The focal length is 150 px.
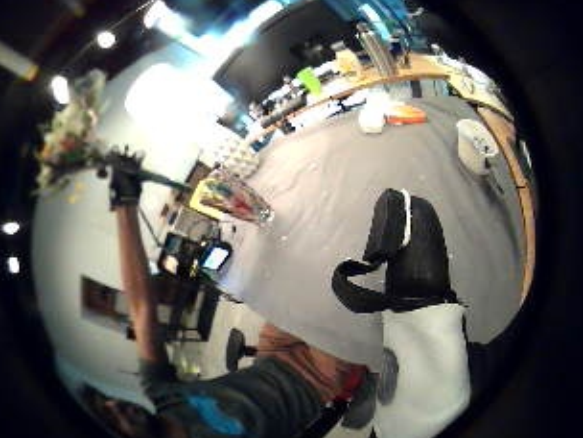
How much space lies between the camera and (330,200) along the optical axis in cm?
39.5

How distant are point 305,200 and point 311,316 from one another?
1.039 feet

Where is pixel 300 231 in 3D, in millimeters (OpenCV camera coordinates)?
(25, 35, 418)

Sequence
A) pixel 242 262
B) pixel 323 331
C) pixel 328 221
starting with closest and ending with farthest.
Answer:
pixel 323 331 < pixel 328 221 < pixel 242 262

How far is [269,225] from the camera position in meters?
0.51

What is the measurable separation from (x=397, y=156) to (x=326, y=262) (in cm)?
31.8

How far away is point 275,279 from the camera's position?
399 mm

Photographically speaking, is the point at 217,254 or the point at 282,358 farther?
the point at 217,254

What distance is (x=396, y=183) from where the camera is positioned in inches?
11.65

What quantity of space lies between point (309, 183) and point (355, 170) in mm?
149

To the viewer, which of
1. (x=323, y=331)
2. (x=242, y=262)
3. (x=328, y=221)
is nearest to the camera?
(x=323, y=331)

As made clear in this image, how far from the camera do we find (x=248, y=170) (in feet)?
2.42

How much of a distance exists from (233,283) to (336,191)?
488 millimetres

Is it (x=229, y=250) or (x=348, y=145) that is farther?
(x=229, y=250)

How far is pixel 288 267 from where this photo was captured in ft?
1.28

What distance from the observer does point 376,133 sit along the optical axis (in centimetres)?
37.8

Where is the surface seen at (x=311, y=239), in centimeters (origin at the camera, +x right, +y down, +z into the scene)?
(5.3, 5.2, 38.3)

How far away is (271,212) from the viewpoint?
20.32 inches

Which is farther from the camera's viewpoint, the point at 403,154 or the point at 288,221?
the point at 288,221

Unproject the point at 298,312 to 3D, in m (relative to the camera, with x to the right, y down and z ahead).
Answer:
(0.019, 0.221, 0.313)

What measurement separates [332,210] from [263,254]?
26.0 centimetres

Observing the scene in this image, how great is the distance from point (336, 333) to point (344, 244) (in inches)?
7.49

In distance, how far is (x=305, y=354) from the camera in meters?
0.38
